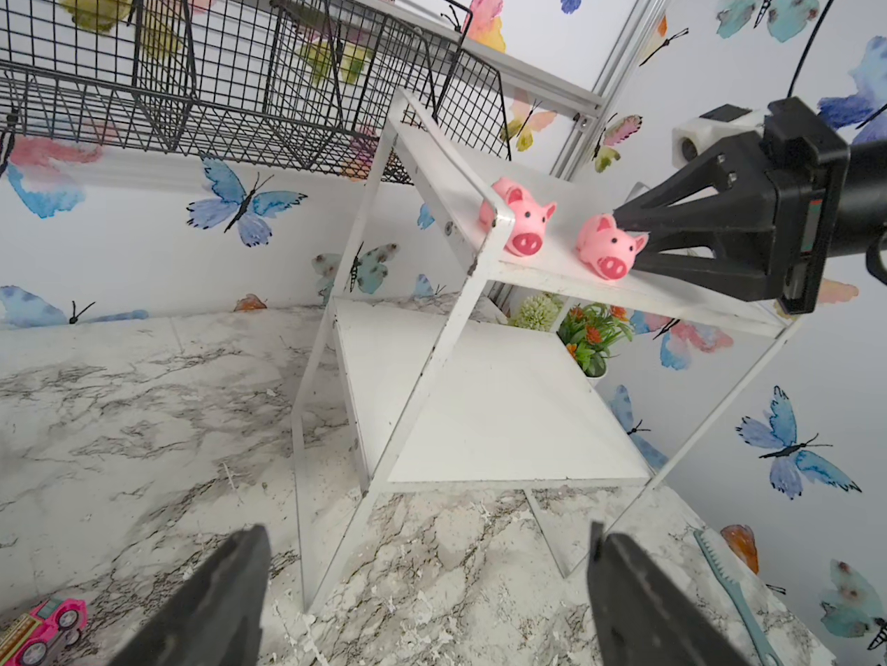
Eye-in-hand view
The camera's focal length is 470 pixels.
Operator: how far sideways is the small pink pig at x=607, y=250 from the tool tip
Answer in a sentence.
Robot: Laterally, the small pink pig at x=607, y=250 lies away from the gripper tips by 10.2 centimeters to the right.
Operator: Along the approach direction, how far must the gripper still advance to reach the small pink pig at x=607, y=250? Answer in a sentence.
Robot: Only counting the approach direction, the small pink pig at x=607, y=250 is forward of the fingertip plane by 18.1 centimeters.
